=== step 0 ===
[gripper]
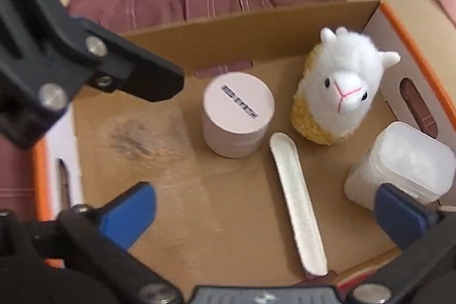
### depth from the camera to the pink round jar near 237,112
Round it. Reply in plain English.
That's 30 centimetres.

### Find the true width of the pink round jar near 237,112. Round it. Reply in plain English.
Around 6 centimetres across.

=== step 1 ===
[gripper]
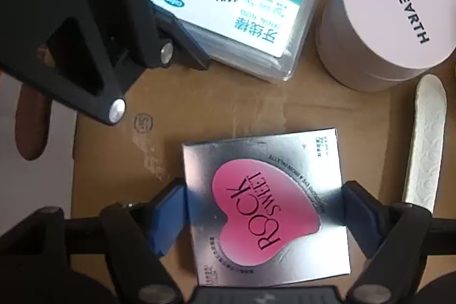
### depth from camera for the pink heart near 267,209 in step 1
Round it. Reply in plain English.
I'd say 13 centimetres.

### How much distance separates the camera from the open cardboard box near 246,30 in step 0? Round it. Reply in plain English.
It's roughly 35 centimetres from the lens.

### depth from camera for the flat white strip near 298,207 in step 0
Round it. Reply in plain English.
It's about 30 centimetres away.

